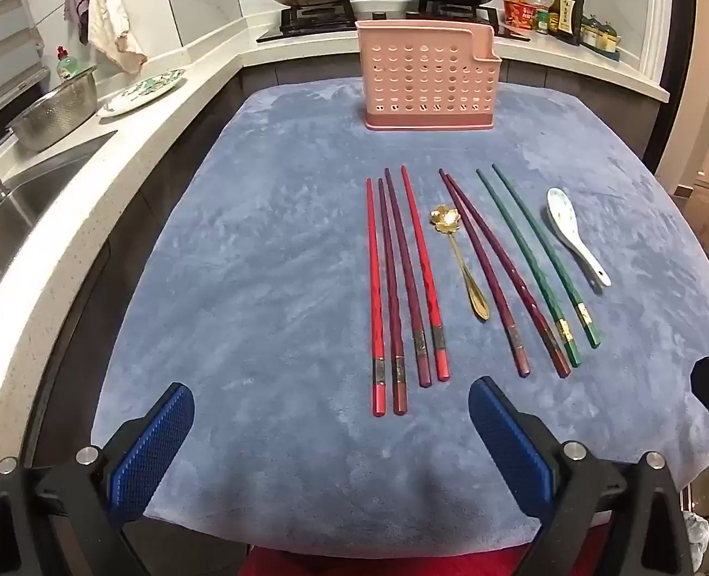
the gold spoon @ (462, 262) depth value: 27.7 centimetres
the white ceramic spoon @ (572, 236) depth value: 27.5 centimetres
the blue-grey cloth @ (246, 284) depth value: 27.8 centimetres
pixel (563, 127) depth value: 42.8 centimetres
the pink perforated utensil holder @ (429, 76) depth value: 35.2 centimetres
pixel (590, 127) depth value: 43.6 centimetres
